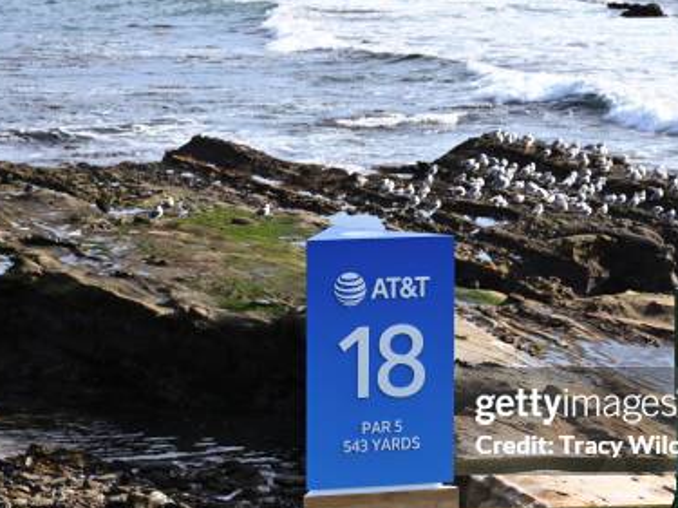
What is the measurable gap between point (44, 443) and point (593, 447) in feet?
41.7

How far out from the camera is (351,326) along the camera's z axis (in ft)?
46.1

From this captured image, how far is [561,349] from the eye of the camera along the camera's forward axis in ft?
99.1

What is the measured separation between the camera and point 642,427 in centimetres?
2349

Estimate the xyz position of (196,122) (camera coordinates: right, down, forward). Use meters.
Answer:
(-4.27, -3.94, 57.64)

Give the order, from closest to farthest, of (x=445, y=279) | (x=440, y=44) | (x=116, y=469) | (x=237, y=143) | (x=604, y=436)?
1. (x=445, y=279)
2. (x=604, y=436)
3. (x=116, y=469)
4. (x=237, y=143)
5. (x=440, y=44)

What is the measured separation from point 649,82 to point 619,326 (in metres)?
34.0

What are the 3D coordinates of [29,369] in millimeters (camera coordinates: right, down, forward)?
(-5244, 1963, 32631)

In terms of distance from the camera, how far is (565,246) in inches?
1478

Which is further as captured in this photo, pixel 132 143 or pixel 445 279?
pixel 132 143

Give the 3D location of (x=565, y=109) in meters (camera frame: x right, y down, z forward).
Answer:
(7.04, -4.50, 59.97)

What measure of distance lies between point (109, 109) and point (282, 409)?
31.3 metres

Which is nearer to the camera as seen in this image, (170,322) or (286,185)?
(170,322)

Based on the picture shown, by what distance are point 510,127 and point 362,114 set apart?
5.11 metres

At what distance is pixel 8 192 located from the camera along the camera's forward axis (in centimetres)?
3919

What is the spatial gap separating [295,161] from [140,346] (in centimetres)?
1773

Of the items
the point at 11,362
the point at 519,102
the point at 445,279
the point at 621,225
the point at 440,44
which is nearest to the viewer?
the point at 445,279

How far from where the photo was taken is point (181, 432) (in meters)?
29.7

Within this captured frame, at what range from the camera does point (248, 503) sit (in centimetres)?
2569

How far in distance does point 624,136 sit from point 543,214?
51.8 ft

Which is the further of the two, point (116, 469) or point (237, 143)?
point (237, 143)

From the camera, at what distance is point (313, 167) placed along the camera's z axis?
45.8 m

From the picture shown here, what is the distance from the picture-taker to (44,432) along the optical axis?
2962 cm
